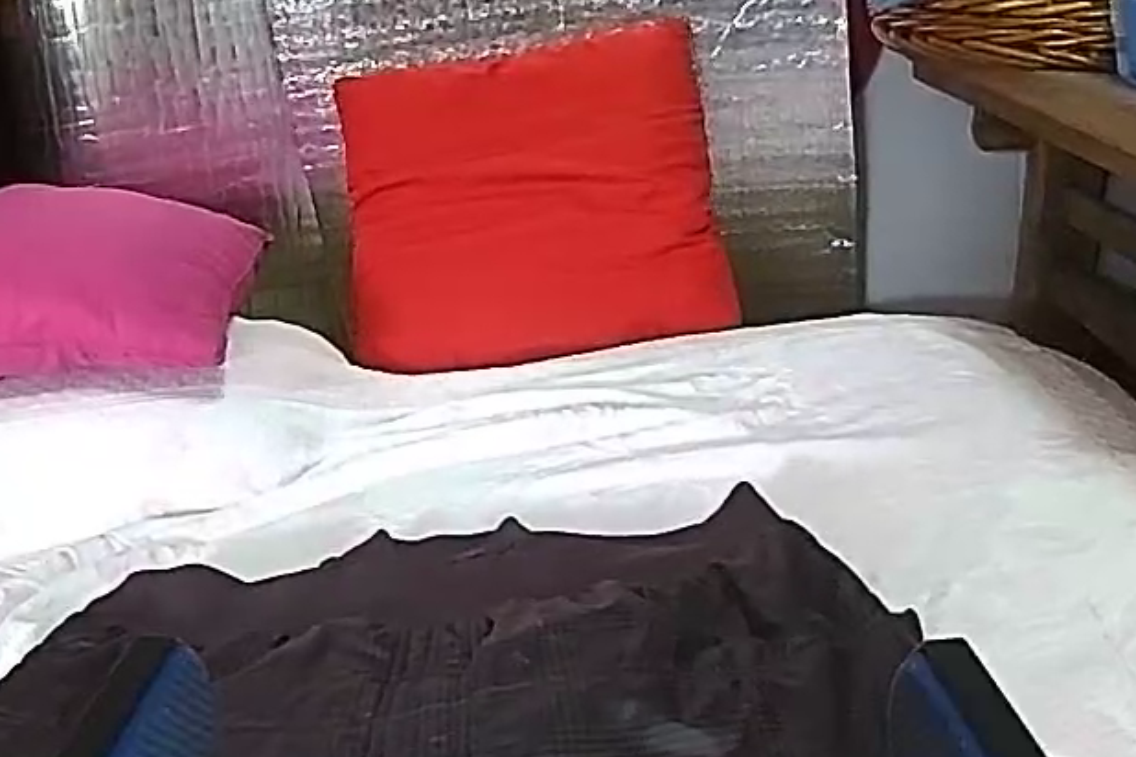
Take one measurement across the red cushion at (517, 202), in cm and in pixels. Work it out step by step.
True size ≈ 38.0 cm
Opposite edges: (350, 230), (709, 170)
Size in pixels = √((709 - 350)² + (230 - 170)²) = 364 px
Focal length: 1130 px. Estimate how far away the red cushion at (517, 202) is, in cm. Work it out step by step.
Distance = focal length · true size / size in pixels = 1130 · 38.0 / 364 = 118.0 cm
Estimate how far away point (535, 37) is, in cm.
122.9
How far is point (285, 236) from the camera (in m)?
1.303
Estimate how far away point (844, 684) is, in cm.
48.7
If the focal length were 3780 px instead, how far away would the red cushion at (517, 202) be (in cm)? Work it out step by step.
Distance = focal length · true size / size in pixels = 3780 · 38.0 / 364 = 394.6 cm
